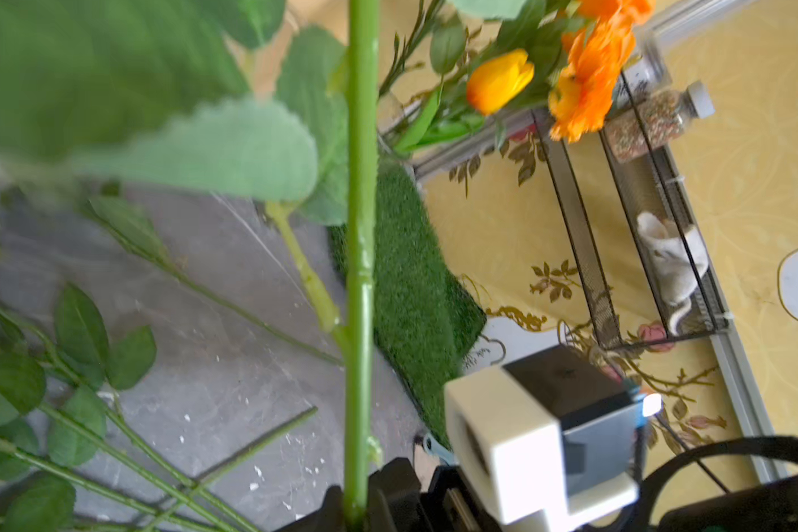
Pushing the orange fabric rose at column 579, row 99 from its right side in the image, would it travel toward the middle or the edge of the photo?
A. the middle
B. the edge
=> A
After spinning the image a half circle, would the orange fabric rose at column 579, row 99 lie right or left of centre?
A. left
B. right
=> A
